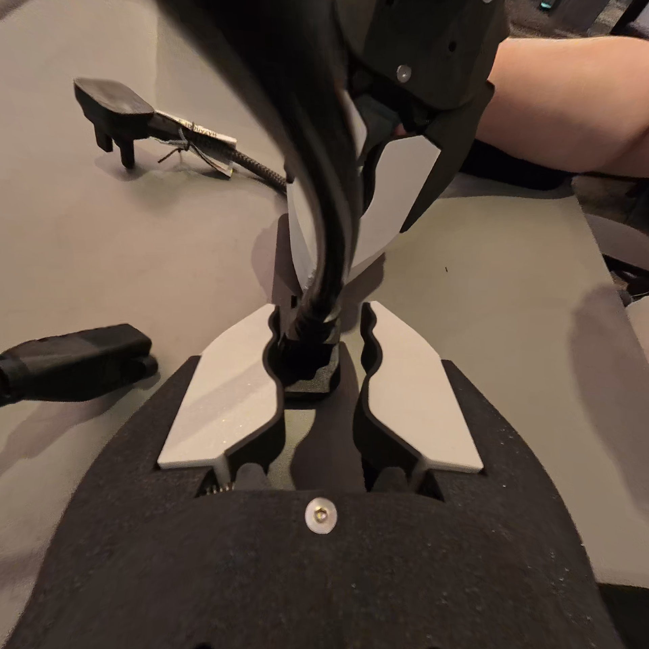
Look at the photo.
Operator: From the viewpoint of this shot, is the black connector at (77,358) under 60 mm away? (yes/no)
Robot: No.
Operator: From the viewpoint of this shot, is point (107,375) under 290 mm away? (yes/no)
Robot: Yes.
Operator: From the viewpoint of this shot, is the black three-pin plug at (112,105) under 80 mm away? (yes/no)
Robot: No.
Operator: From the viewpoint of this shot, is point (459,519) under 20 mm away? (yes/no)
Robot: No.
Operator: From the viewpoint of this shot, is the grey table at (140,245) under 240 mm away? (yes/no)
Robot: Yes.
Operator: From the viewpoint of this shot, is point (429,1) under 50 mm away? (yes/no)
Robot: No.
